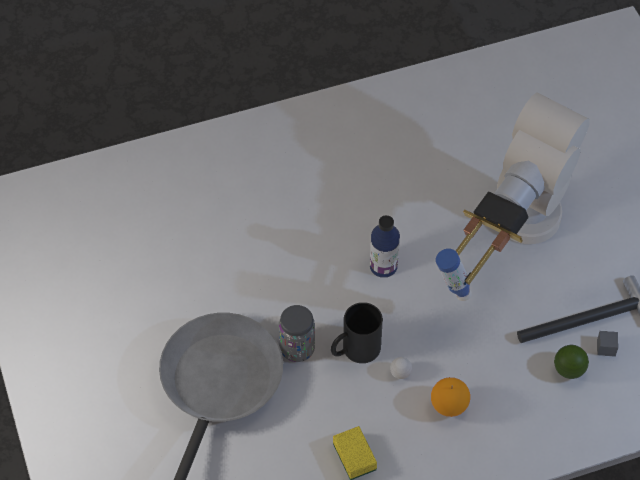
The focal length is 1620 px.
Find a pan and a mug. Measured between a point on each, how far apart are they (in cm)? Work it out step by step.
Pan: at (219, 372), depth ≈ 316.4 cm
Mug: at (360, 333), depth ≈ 321.2 cm
Gap across the image ≈ 28.6 cm
Depth gap = 321.2 − 316.4 = 4.8 cm
Straight-line distance = √(gap across the image² + depth gap²) = √(28.6² + 4.8²) = 29.0 cm
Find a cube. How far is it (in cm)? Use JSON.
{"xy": [607, 343], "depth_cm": 316.3}
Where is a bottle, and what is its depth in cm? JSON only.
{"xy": [453, 273], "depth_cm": 303.4}
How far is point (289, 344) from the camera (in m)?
3.122
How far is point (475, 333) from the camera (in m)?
3.217
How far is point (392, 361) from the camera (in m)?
3.147
